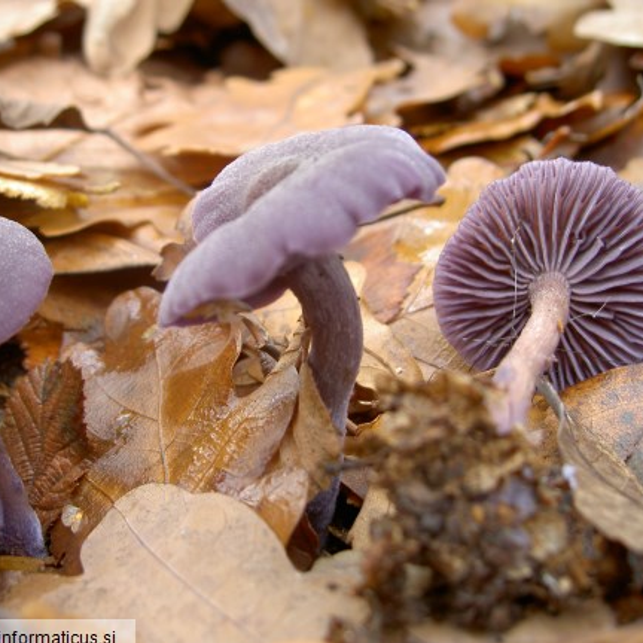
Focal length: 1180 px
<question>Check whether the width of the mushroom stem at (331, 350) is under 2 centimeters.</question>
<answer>yes</answer>
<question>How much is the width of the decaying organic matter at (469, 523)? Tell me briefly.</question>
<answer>Somewhere near 3.2 centimeters.</answer>
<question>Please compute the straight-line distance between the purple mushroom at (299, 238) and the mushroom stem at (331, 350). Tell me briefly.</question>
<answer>Looks like 3.3 centimeters.</answer>
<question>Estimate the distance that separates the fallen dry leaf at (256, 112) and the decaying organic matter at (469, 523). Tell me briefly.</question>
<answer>My estimate is 16.5 centimeters.</answer>
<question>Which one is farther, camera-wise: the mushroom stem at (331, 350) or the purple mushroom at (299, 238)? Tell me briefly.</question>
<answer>I'd go with the mushroom stem.</answer>
